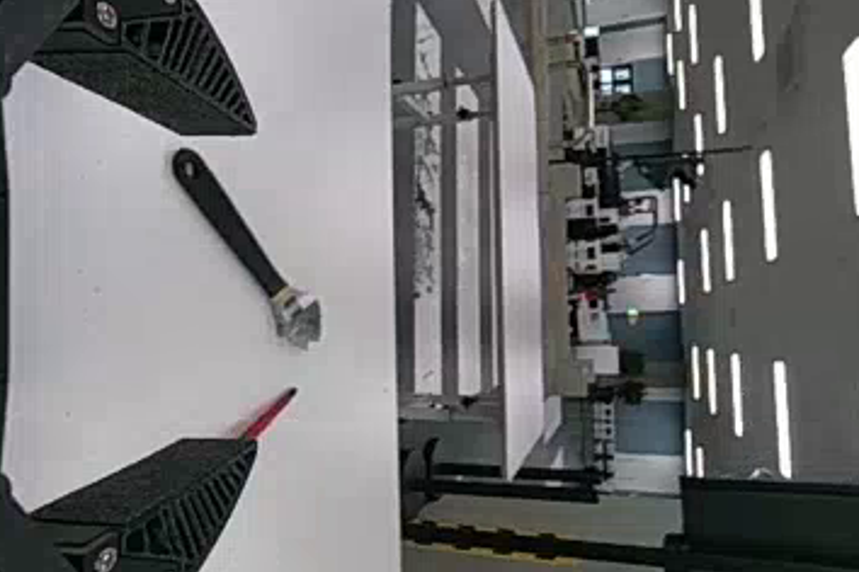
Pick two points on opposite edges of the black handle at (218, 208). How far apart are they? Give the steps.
Real span ≈ 12.5 cm
Edge pixels: (178, 154), (280, 290)
Span in the image = √((280 − 178)² + (290 − 154)²) = 170 px
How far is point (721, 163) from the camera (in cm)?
871.4
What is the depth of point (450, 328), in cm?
323.1
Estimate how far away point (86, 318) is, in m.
0.275
